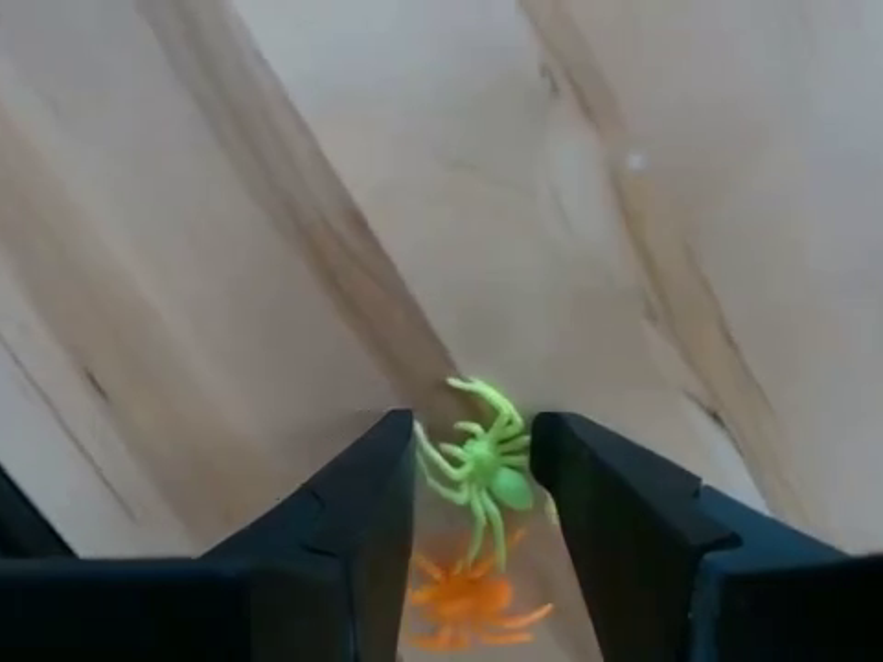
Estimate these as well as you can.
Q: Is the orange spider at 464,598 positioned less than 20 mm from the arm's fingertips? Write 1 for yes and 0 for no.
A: 0
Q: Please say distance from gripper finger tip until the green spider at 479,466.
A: About 1.1 cm from the green spider at 479,466.
